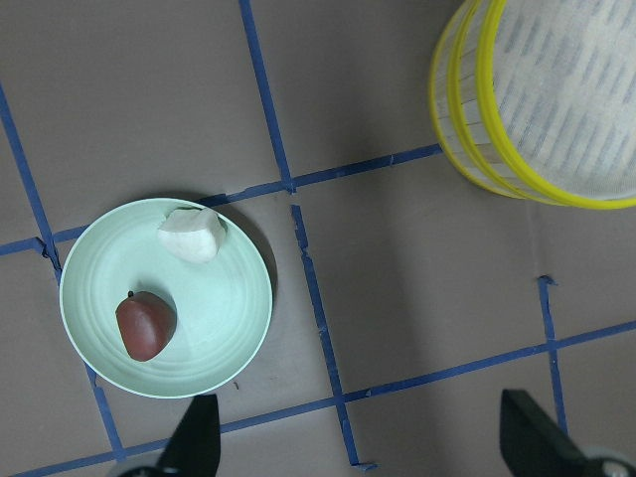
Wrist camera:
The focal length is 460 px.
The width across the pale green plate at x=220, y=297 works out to 19.8 centimeters.
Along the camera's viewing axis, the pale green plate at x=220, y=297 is 46.5 centimeters out.
